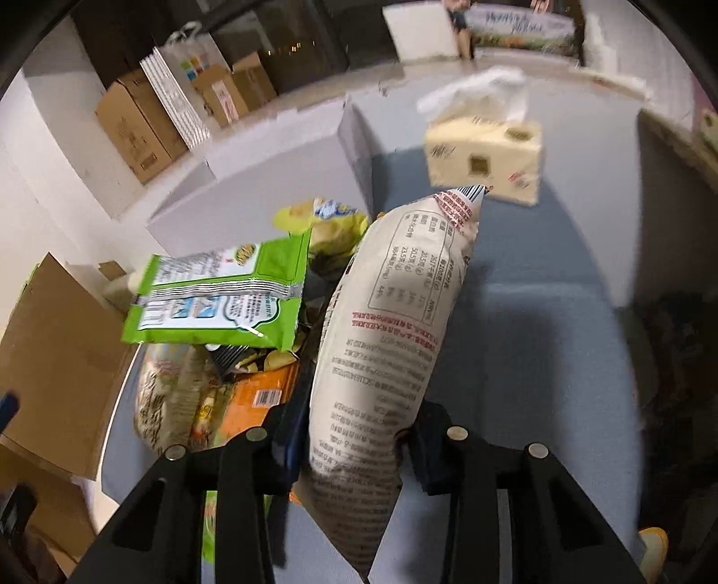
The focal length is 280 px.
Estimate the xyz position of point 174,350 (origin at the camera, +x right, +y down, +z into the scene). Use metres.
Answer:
(-0.134, 0.029, 0.174)

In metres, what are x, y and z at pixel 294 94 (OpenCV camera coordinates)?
(-0.168, -0.611, 0.590)

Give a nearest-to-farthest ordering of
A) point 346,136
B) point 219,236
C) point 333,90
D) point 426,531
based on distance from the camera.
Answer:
point 426,531, point 346,136, point 219,236, point 333,90

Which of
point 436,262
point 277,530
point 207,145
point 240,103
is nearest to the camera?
point 436,262

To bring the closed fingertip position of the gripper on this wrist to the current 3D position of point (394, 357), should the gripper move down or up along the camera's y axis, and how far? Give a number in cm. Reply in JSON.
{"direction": "up", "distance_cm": 2.3}

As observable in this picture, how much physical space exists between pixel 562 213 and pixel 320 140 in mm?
264

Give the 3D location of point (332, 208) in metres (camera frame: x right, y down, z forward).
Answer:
(-0.018, -0.086, 0.223)

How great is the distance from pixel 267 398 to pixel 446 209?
6.33 inches

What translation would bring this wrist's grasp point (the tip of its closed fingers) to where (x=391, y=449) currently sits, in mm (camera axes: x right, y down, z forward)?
(10, 6, -52)

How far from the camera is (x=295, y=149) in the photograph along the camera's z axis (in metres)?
0.218

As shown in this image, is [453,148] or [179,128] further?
[179,128]

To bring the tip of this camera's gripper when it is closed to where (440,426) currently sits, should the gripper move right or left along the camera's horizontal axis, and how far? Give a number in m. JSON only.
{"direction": "right", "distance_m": 0.027}

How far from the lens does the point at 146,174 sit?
0.676m

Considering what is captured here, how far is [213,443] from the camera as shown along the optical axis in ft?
0.604

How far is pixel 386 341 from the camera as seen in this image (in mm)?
82

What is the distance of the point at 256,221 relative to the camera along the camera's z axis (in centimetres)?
28.5

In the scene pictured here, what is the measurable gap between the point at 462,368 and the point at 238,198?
0.266m

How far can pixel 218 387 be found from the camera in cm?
22.1

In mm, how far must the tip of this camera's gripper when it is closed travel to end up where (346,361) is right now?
49

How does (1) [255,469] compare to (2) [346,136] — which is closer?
(1) [255,469]

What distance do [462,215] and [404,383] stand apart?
0.063m

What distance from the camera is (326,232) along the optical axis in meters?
0.205

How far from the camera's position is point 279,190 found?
25.4 cm

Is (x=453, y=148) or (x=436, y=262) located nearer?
(x=436, y=262)

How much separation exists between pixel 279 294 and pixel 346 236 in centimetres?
8.5

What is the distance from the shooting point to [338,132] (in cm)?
21.2

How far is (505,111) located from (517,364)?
0.826 feet
